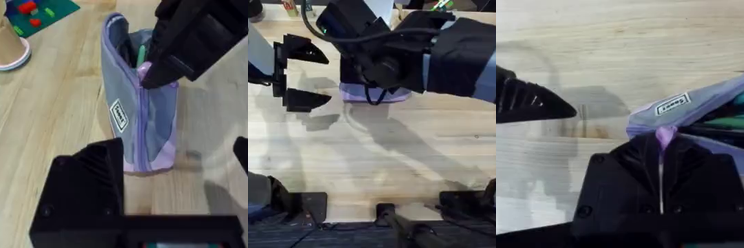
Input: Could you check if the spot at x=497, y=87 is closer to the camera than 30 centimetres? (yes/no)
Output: yes
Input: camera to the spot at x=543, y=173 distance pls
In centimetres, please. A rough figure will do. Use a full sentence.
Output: Measured from the camera, the spot at x=543, y=173 is 38 centimetres away.
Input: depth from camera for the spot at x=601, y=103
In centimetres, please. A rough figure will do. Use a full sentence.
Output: Relative to the camera, the spot at x=601, y=103 sits at a depth of 35 centimetres.
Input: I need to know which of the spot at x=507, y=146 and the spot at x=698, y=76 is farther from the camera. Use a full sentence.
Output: Of the spot at x=507, y=146 and the spot at x=698, y=76, the one farther from the camera is the spot at x=507, y=146.
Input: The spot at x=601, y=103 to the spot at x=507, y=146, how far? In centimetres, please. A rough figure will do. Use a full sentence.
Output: Taking depth into account, the spot at x=601, y=103 and the spot at x=507, y=146 are 16 centimetres apart.
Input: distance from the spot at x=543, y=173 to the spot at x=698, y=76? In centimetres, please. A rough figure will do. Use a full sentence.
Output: The 3D distance between the spot at x=543, y=173 and the spot at x=698, y=76 comes to 25 centimetres.
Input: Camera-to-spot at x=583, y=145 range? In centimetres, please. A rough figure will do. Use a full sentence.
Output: The range from the camera to the spot at x=583, y=145 is 36 centimetres.
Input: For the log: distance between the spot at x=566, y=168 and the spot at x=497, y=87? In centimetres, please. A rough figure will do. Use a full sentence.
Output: Taking depth into account, the spot at x=566, y=168 and the spot at x=497, y=87 are 19 centimetres apart.
